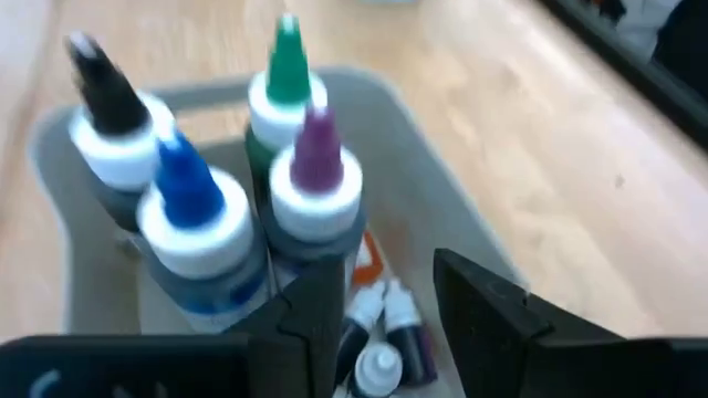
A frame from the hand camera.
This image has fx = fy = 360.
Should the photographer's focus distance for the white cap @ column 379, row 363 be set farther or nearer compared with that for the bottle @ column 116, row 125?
Farther.

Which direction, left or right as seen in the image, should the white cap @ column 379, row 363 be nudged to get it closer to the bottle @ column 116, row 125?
Left.

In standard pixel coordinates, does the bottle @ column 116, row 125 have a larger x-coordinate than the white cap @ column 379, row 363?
No.

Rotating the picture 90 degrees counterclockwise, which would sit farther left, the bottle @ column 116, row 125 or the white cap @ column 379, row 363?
The bottle.

